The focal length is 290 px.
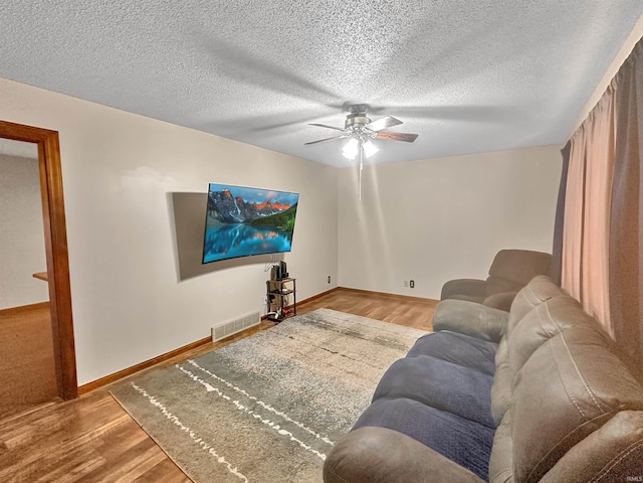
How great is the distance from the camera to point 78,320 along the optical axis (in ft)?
7.59

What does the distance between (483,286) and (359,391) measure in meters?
1.96

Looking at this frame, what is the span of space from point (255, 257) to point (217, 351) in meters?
1.31

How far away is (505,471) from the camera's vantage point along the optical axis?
0.91 m

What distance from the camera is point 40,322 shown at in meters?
3.93

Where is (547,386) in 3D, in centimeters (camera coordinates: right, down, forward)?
(74, 47, 93)

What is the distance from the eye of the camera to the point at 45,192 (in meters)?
2.13

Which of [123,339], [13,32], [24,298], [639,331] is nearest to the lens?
[639,331]

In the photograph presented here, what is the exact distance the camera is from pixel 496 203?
4.12m

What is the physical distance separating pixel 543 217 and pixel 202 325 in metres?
4.55

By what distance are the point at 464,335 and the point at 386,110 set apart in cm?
194

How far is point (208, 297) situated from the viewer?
330 cm

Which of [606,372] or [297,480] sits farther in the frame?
[297,480]

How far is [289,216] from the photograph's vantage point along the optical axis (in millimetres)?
4062

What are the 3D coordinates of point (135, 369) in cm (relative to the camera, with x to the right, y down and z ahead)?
(-173, 119, 265)

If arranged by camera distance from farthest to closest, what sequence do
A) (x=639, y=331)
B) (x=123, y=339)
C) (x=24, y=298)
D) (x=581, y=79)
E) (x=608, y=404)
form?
(x=24, y=298) > (x=123, y=339) > (x=581, y=79) > (x=639, y=331) > (x=608, y=404)

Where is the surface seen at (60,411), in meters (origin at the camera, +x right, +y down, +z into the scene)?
(-1.92, 1.25, 2.11)

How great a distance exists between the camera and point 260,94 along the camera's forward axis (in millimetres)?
2164

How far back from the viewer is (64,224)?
87.0 inches

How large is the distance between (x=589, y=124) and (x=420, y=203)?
2.68 m

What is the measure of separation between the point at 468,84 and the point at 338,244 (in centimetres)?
381

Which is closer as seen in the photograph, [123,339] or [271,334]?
[123,339]

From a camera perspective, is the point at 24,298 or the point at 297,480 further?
the point at 24,298
